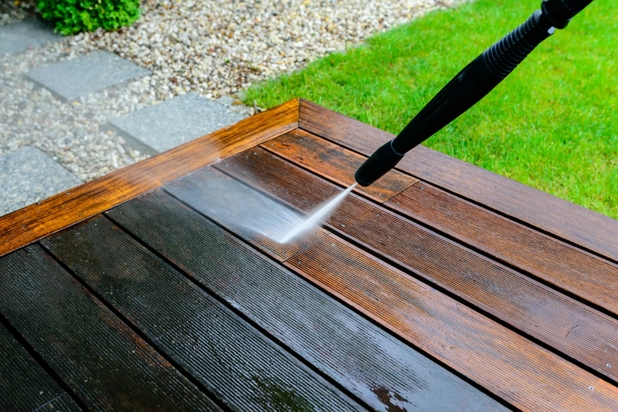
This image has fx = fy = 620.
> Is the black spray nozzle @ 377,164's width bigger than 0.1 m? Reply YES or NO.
NO.
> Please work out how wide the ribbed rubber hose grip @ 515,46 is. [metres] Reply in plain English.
Maybe 0.05 m.
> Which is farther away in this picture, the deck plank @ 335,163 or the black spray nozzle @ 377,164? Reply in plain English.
The deck plank, I'd say.
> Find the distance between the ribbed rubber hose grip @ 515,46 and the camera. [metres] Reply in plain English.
Maybe 0.98 m.
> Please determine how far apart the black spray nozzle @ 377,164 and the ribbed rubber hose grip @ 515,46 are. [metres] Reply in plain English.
Roughly 0.36 m in a straight line.
